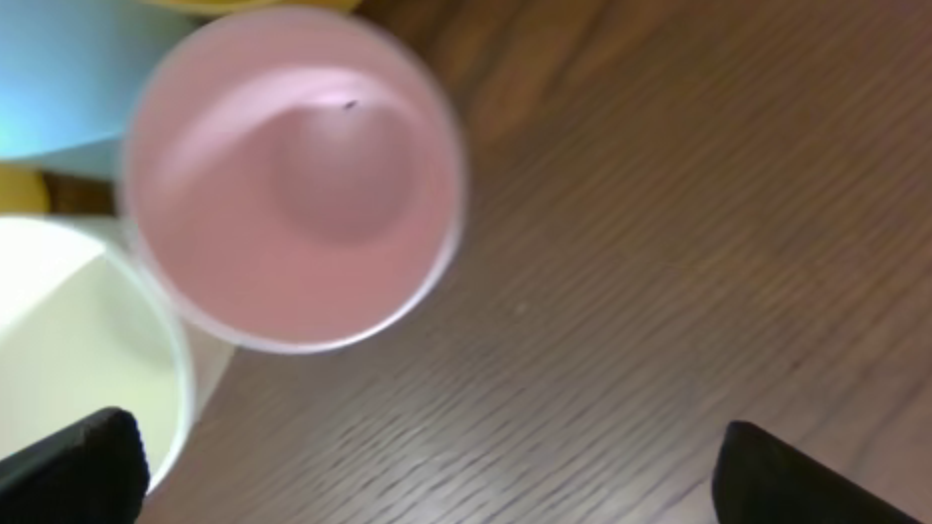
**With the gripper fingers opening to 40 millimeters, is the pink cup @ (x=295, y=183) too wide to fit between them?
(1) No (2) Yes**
(2)

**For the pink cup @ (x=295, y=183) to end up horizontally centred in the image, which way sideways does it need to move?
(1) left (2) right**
(2)

